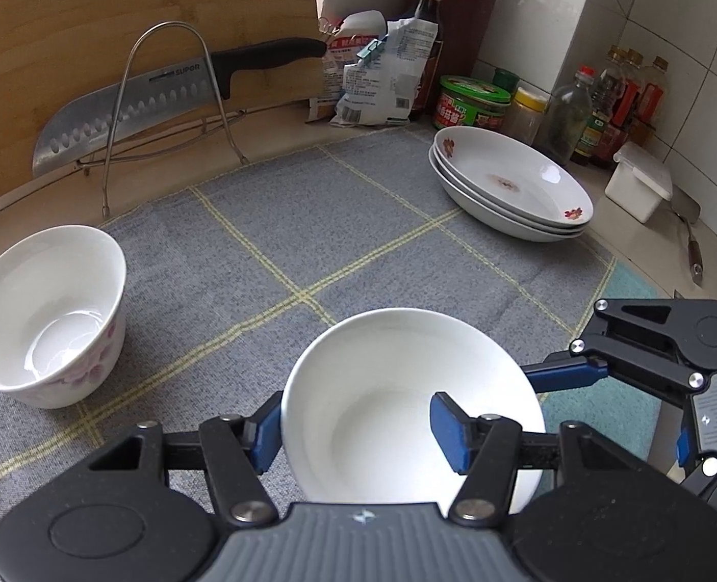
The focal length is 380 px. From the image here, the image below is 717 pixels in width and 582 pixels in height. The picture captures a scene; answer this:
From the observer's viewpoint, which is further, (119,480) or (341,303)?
(341,303)

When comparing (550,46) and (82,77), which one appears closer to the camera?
(82,77)

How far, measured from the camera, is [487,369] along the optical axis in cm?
16.4

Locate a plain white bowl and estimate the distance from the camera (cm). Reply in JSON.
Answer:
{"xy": [392, 364], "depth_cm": 17.4}

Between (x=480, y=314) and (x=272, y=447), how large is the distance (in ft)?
0.640

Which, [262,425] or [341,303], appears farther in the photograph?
[341,303]

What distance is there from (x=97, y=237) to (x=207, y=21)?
0.761ft

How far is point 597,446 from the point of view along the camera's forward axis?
7.7cm

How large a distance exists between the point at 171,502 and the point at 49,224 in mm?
323

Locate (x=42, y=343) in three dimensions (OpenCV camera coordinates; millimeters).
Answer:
(-198, 30, 175)

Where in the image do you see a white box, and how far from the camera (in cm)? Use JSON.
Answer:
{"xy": [638, 181], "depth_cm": 44.8}

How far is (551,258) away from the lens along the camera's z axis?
0.337 meters

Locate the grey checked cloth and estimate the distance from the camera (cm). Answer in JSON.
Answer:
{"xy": [317, 232], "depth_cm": 29.4}

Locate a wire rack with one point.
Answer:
(214, 86)

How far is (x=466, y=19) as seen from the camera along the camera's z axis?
440mm

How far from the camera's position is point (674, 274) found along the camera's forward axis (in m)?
0.401

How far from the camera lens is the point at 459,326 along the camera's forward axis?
170mm

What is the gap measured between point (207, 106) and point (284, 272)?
18.1 cm

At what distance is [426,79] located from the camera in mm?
468

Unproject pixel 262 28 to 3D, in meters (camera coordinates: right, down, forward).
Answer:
(-0.096, -0.263, 0.304)

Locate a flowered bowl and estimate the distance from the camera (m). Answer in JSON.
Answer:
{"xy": [46, 318], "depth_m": 0.181}

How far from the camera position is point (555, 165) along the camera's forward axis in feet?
1.288
